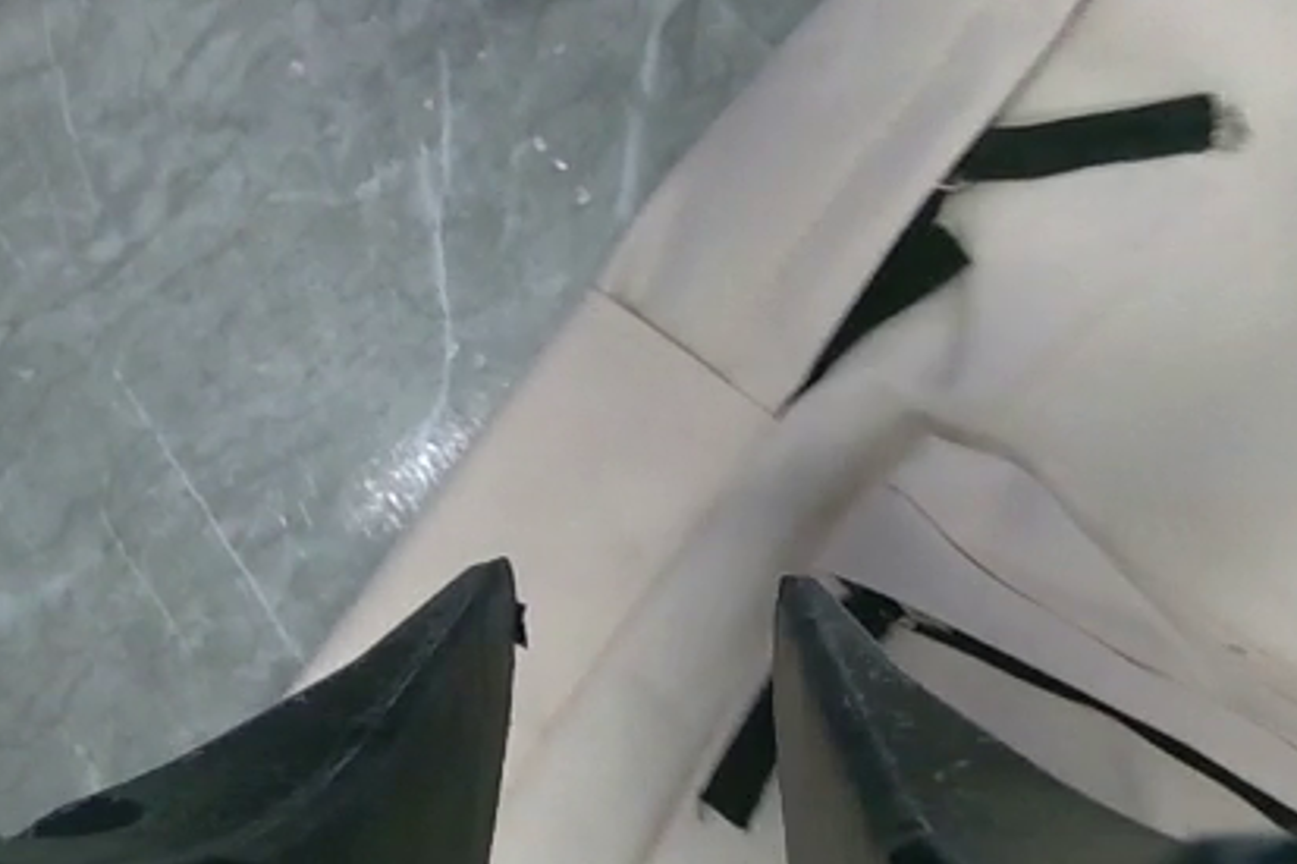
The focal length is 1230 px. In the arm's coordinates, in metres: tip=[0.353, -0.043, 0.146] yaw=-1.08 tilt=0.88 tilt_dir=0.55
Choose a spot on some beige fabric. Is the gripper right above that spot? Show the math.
Beige fabric: pixel (1295, 441)
Where the gripper would land: (698, 538)
Offset right in the picture ≈ 0.115 m
Offset up in the picture ≈ 0.020 m
Picture right, in the arm's axes = (cos(yaw), sin(yaw)) = (cos(-1.08), sin(-1.08)) = (0.471, -0.882)
Picture up, in the arm's axes = (-sin(yaw), cos(yaw)) = (0.882, 0.471)
Move = offset right * picture right + offset up * picture up = 0.115 * (0.471, -0.882) + 0.020 * (0.882, 0.471) = (0.072, -0.092) m
Goal = tip + move = (0.353, -0.043) + (0.072, -0.092) = (0.425, -0.135) m
Distance to move = sqrt(0.072^2 + (-0.092)^2) = 0.117 m
Lined up (within 0.02 m)? 0.117 >= 0.02, so no
